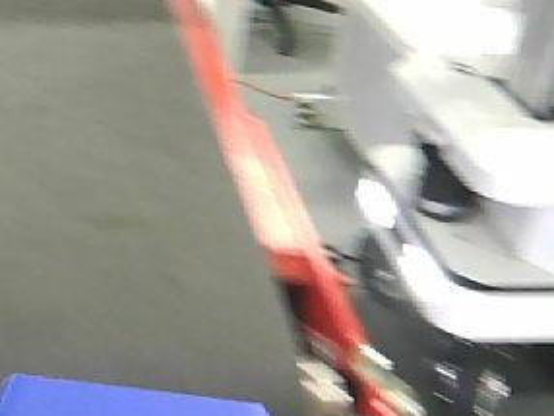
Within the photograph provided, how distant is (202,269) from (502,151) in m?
0.966

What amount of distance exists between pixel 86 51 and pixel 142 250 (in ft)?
1.169

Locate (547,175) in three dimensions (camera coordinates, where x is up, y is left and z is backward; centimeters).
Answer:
(4.5, -38.0, -145.3)

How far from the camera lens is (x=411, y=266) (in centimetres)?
168.2

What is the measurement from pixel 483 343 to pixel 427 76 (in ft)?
1.512

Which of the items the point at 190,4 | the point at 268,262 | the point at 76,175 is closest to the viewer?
the point at 268,262

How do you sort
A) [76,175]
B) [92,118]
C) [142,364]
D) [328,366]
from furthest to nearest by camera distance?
[92,118]
[76,175]
[328,366]
[142,364]

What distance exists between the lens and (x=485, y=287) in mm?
1566

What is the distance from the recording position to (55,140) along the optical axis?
2.377 feet

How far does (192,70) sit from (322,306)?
0.358 meters

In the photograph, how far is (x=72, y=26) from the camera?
0.960 m

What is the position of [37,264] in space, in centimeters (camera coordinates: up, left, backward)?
(-3.4, 14.5, -57.3)

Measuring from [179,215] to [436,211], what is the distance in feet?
3.574

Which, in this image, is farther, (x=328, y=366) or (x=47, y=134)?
(x=47, y=134)

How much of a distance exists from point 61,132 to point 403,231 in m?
1.073

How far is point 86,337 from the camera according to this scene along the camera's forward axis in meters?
0.520

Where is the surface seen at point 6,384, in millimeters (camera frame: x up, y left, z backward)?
(-26, 40, -138)

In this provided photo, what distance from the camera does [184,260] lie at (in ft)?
1.973

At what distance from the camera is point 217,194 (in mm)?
682

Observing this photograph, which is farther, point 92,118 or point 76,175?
point 92,118

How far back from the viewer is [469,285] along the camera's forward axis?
5.150 feet

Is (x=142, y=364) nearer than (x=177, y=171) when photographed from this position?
Yes

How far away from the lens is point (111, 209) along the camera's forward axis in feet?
2.108
